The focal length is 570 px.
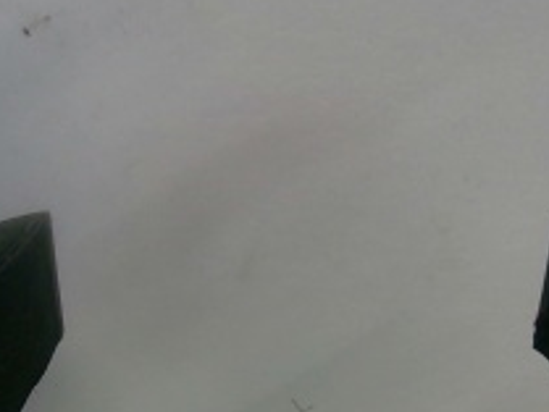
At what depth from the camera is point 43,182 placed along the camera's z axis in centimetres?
18.9

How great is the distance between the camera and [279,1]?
183 mm

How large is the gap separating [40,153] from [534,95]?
16.6 cm

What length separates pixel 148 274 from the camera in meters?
0.197

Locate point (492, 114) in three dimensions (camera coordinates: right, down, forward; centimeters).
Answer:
(7.2, -3.1, 19.5)

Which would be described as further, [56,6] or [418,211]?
[418,211]

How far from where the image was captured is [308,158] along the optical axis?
193 mm

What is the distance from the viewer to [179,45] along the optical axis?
18.4 cm

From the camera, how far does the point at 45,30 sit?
18.0cm

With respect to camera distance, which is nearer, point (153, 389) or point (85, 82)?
point (85, 82)

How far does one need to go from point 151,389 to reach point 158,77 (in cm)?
11.1

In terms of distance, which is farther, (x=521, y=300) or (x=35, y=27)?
(x=521, y=300)

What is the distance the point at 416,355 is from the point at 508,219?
0.058m

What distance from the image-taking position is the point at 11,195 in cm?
18.9

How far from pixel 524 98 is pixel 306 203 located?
0.080 m

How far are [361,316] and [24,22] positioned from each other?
0.151m

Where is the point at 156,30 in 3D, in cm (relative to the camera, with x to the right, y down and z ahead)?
(-3.8, -5.7, 18.2)

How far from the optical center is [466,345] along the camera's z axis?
21.0 cm

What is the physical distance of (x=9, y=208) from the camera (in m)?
0.190

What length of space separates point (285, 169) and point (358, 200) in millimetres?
27

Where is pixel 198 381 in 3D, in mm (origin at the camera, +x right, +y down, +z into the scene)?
(-28, 64, 206)
